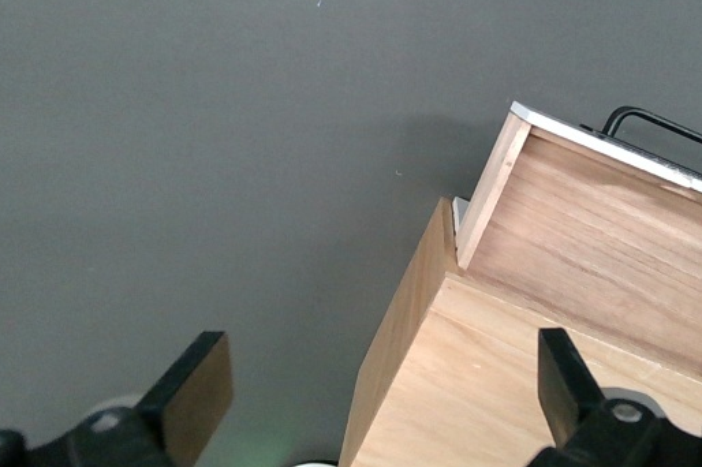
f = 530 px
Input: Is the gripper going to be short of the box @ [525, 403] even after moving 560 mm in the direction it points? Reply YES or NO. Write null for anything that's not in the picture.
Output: NO
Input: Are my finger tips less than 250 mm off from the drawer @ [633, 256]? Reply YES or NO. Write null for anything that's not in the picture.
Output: NO
